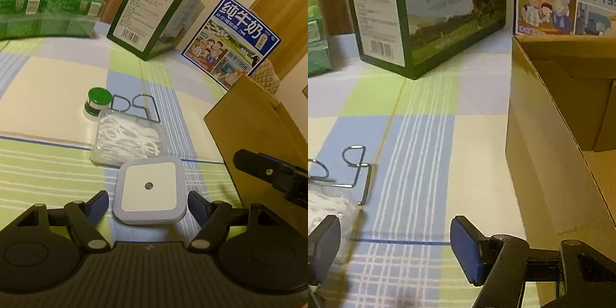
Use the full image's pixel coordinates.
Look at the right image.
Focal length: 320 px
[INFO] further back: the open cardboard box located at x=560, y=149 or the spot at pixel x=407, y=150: the spot at pixel x=407, y=150
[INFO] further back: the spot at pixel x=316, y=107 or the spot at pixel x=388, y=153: the spot at pixel x=316, y=107
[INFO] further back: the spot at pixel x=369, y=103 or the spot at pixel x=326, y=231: the spot at pixel x=369, y=103
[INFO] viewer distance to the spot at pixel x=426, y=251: 25cm
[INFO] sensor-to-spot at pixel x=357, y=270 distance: 23cm
